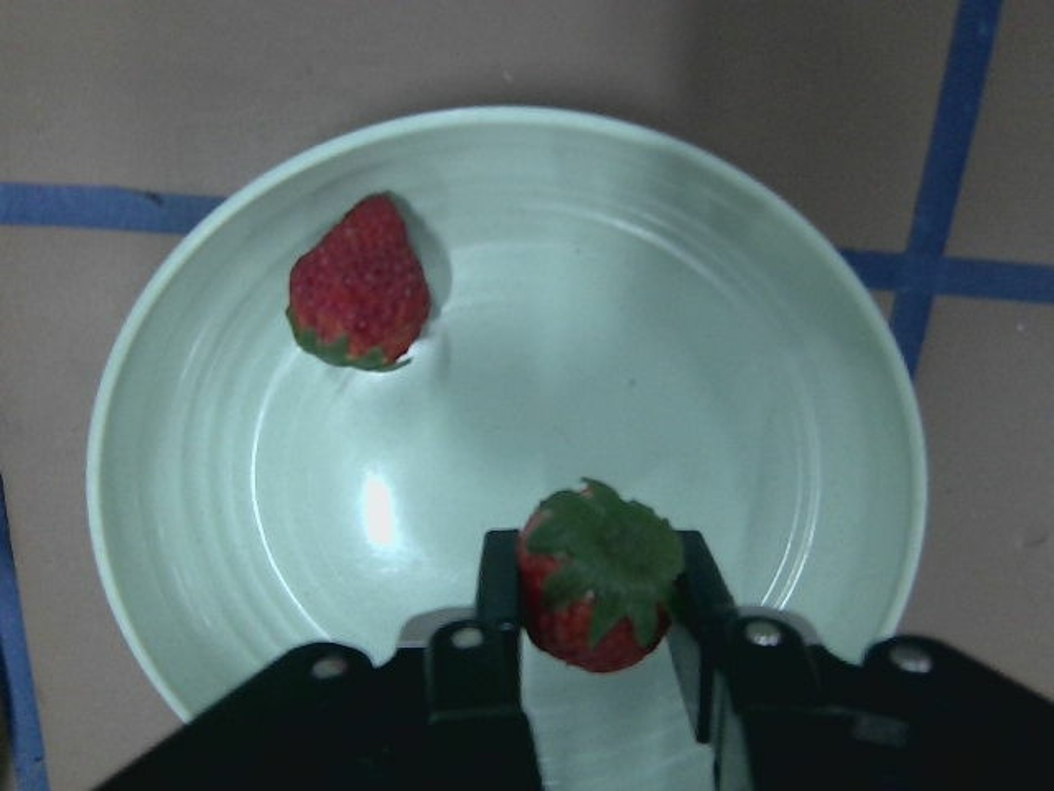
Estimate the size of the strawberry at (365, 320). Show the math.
Actual size ~ 3.3 cm
Edge pixels: (330, 230), (384, 370)
Size in the image = sqrt((384 - 330)**2 + (370 - 230)**2) = 150 px
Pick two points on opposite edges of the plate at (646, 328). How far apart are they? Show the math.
Actual size ~ 18.1 cm
Edge pixels: (92, 434), (900, 361)
Size in the image = sqrt((900 - 92)**2 + (434 - 361)**2) = 811 px
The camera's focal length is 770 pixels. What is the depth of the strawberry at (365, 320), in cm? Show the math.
Distance from the camera = focal length * actual size / size in the image = 770 * 3.3 / 150 = 16.9 cm
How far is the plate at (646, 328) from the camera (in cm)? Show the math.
Distance from the camera = focal length * actual size / size in the image = 770 * 18.1 / 811 = 17.2 cm
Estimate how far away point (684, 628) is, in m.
0.132
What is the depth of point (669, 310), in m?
0.184
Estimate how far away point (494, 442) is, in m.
0.195
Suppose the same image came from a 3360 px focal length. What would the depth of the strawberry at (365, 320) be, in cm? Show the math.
Distance from the camera = focal length * actual size / size in the image = 3360 * 3.3 / 150 = 73.9 cm
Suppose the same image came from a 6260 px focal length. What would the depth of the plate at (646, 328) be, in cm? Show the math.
Distance from the camera = focal length * actual size / size in the image = 6260 * 18.1 / 811 = 139.7 cm
